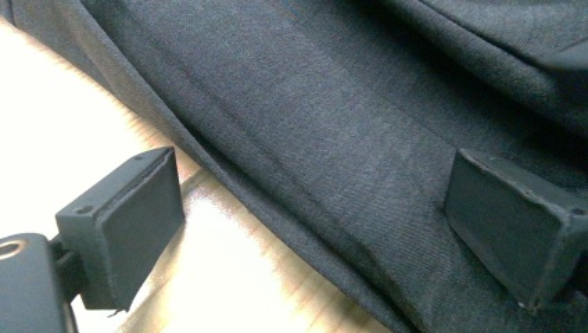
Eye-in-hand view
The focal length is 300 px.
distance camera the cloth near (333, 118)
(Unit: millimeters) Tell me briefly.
The depth at the cloth near (333, 118) is 94 mm.

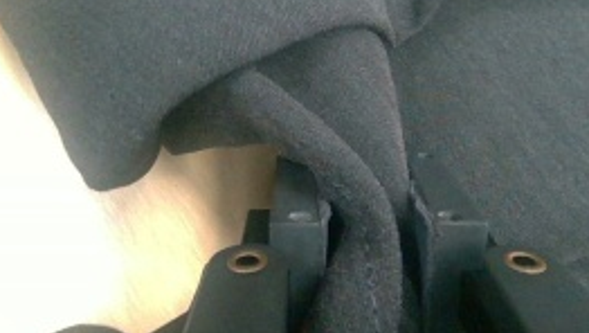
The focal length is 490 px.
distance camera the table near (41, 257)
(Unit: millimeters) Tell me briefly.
The depth at the table near (41, 257) is 120 mm.

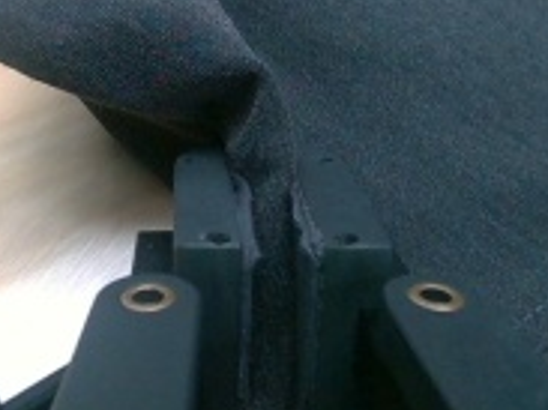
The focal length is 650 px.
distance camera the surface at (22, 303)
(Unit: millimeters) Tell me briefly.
The depth at the surface at (22, 303) is 108 mm.

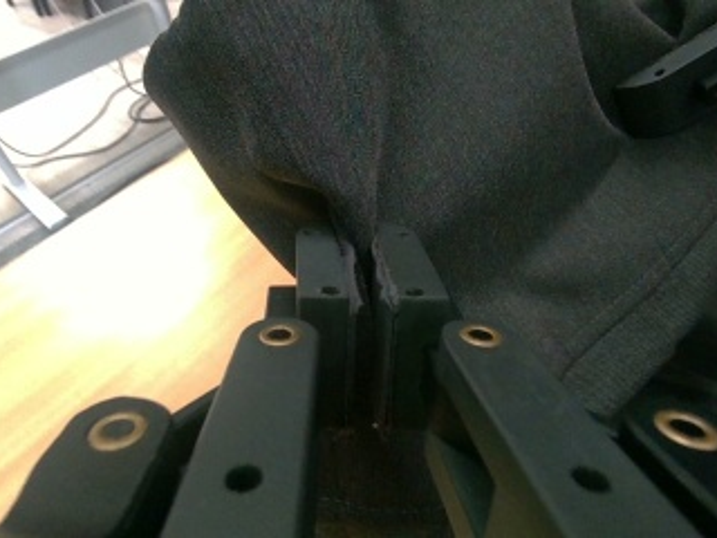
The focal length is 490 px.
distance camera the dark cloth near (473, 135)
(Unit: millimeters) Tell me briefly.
The depth at the dark cloth near (473, 135) is 138 mm.

